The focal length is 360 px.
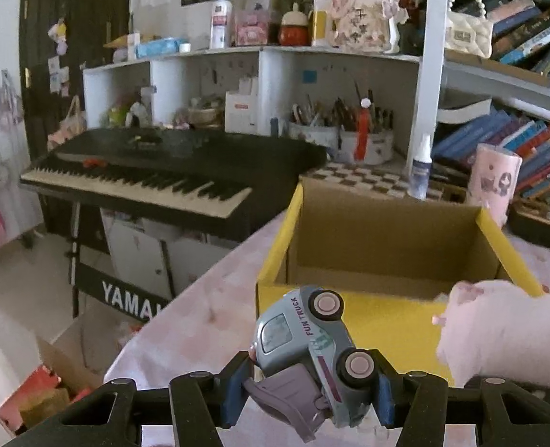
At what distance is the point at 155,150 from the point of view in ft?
2.908

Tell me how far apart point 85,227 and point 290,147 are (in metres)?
1.609

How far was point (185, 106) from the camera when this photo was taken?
1169 mm

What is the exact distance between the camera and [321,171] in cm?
71.6

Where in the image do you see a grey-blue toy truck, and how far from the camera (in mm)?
(310, 349), 120 mm

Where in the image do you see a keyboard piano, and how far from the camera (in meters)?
[157,171], 0.810 meters

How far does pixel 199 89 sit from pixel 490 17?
37.67 inches

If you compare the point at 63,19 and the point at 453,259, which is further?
the point at 63,19

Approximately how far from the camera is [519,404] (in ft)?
0.219

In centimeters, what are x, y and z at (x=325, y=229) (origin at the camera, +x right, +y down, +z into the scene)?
(6.3, 0.7, 44.9)

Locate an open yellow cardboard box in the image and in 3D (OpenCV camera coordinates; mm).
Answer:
(387, 320), at (80, 69, 241)

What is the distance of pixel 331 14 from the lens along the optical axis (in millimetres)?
663

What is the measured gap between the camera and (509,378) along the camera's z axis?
0.123 metres

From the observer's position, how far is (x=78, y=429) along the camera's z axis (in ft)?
0.202

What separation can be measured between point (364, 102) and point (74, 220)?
1.021 meters

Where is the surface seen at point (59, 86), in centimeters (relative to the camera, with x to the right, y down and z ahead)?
(-119.3, -78.9, 161.7)

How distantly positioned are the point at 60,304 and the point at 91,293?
0.605 meters

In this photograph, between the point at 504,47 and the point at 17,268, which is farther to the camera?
the point at 17,268

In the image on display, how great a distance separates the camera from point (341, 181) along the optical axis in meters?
0.663

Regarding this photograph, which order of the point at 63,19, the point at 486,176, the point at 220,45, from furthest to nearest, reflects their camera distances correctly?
the point at 63,19
the point at 220,45
the point at 486,176
